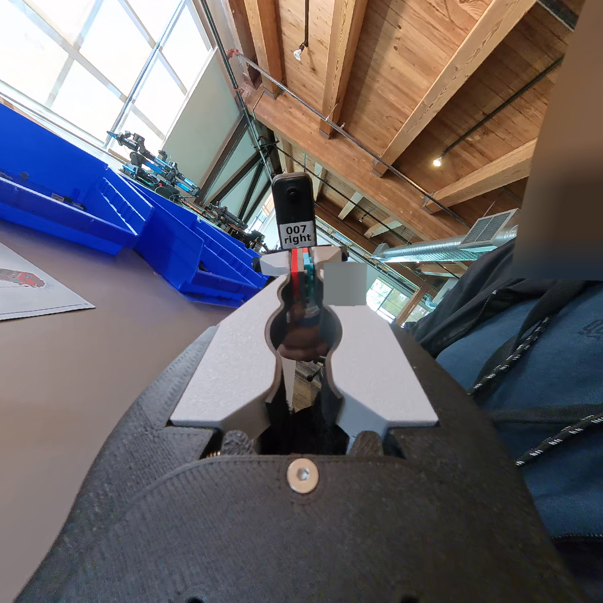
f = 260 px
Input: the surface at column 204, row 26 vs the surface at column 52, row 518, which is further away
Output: the surface at column 204, row 26
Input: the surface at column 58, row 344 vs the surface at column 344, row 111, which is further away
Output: the surface at column 344, row 111
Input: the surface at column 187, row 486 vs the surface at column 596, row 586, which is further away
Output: the surface at column 596, row 586
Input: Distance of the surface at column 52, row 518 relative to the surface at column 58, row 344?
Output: ~14 cm
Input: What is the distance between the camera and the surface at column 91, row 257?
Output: ~37 cm
